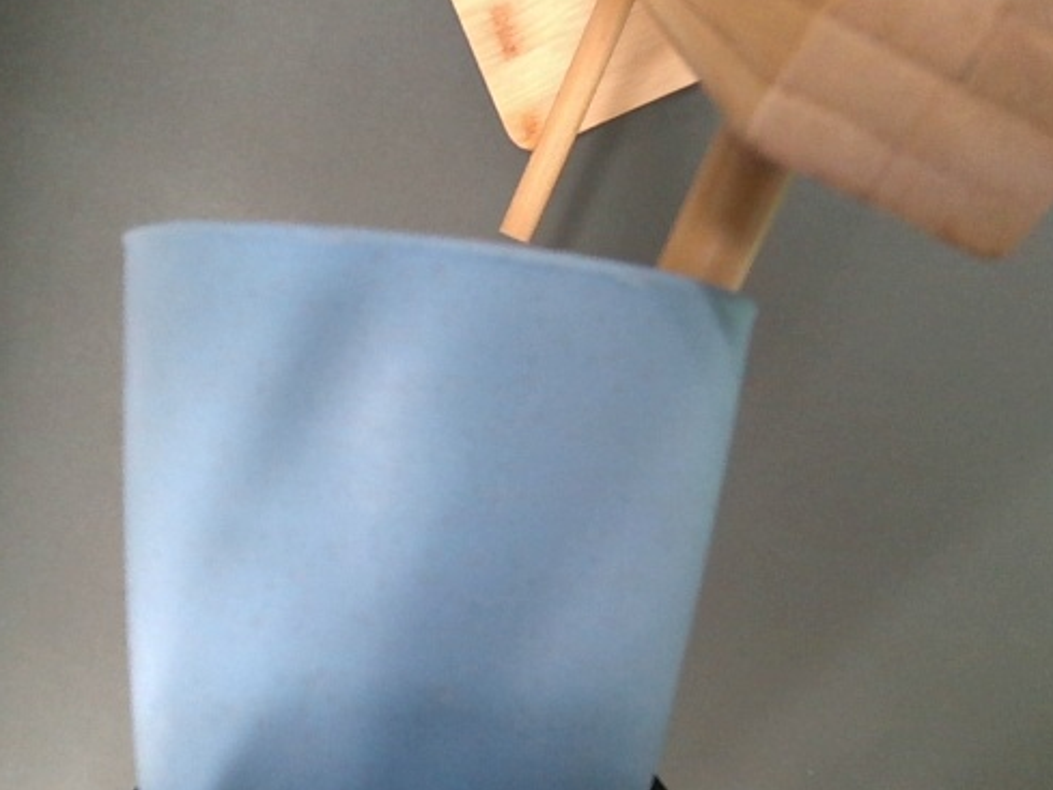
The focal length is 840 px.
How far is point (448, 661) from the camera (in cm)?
8.6
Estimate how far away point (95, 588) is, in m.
0.60
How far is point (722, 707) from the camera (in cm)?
62.8
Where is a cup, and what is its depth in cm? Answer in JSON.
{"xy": [427, 461], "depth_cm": 7.8}
